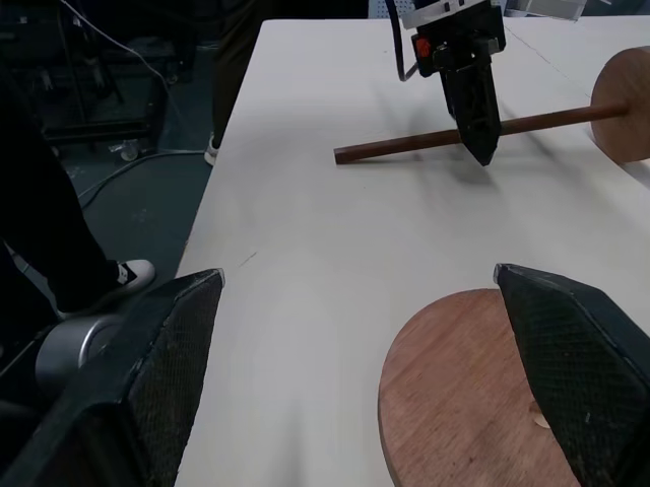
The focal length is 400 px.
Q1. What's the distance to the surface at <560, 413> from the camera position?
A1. Around 7.7 centimetres

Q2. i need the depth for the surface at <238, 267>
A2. Around 25.3 centimetres

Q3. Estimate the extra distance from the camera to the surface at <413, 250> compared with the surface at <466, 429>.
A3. Around 9.6 centimetres

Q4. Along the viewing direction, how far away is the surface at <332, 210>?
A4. Around 29.3 centimetres

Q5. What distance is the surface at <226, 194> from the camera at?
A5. Around 31.1 centimetres

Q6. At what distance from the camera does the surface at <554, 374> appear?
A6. Around 7.8 centimetres

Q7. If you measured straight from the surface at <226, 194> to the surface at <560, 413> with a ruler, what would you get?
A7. Around 27.2 centimetres

